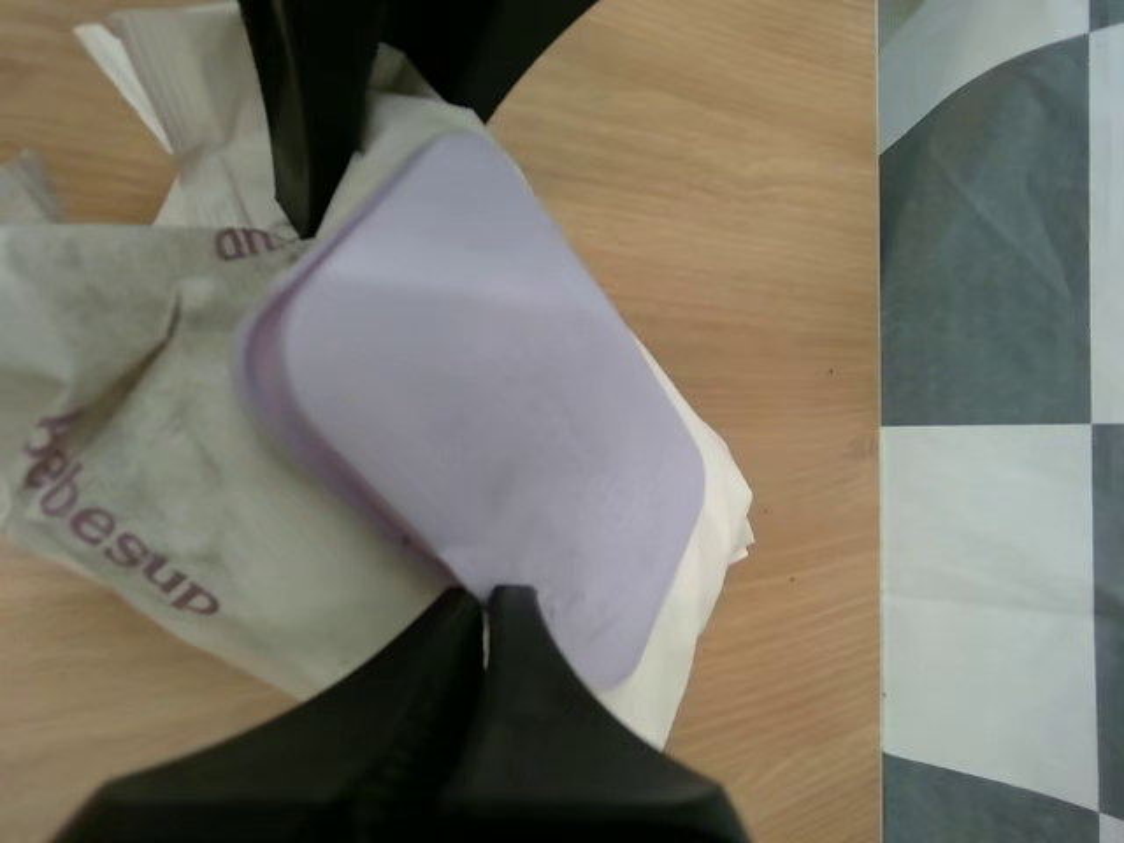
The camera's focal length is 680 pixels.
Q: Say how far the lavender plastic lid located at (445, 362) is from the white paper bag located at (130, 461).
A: 2.2 in
